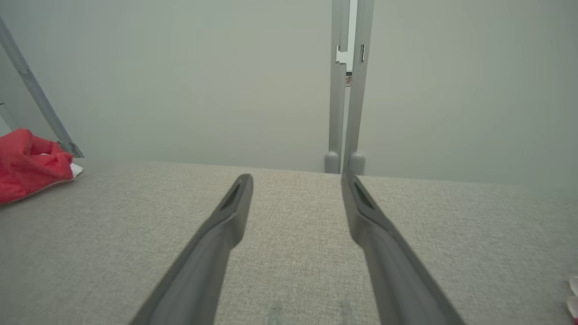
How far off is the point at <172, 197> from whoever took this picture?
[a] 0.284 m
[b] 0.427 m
a
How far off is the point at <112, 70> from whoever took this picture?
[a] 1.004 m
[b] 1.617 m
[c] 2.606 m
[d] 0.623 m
d
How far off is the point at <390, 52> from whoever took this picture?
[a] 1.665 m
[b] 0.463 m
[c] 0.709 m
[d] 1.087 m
b
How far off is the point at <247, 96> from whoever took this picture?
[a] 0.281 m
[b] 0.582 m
b
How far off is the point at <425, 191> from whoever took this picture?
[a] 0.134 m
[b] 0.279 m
b
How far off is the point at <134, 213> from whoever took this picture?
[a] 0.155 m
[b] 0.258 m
b
